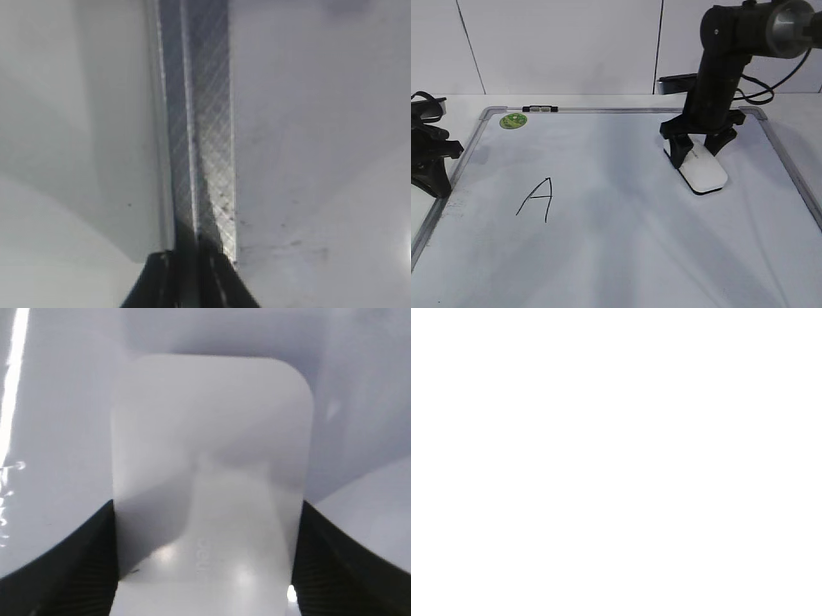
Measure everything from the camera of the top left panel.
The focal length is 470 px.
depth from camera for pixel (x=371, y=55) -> 4.4 inches.
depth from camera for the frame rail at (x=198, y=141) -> 4.3 inches.
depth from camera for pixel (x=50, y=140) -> 4.2 inches.
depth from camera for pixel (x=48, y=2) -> 3.8 inches.
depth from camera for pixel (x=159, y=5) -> 3.9 inches.
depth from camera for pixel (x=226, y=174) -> 4.5 inches.
